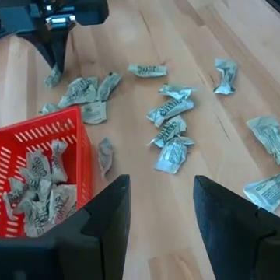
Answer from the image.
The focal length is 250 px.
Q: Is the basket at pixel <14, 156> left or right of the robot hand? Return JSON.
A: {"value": "left"}
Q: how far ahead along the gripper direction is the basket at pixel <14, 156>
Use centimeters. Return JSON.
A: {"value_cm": 18.9}
